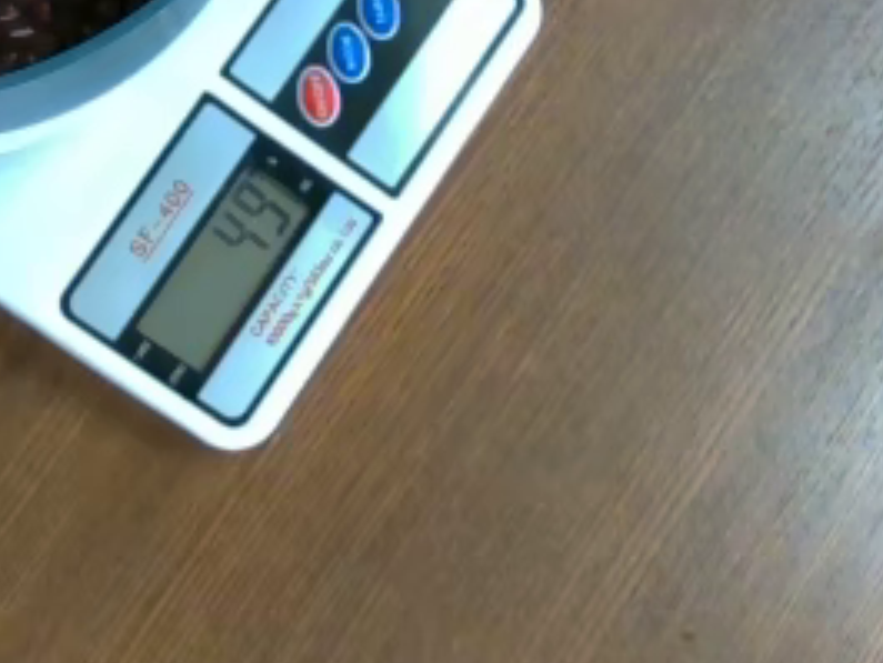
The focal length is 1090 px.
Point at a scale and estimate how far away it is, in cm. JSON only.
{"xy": [178, 224], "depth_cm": 27.6}
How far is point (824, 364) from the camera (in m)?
0.30
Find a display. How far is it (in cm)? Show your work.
Position in the image: (261, 214)
Endpoints: (166, 352), (282, 185)
Size in pixels = sqrt((282 - 166)^2 + (352 - 185)^2) = 203 px
Real size: about 5.3 cm
Depth = focal length * real size / size in pixels = 1090 * 5.3 / 203 = 28.5 cm
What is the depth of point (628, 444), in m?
0.30
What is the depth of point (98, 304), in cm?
27.2
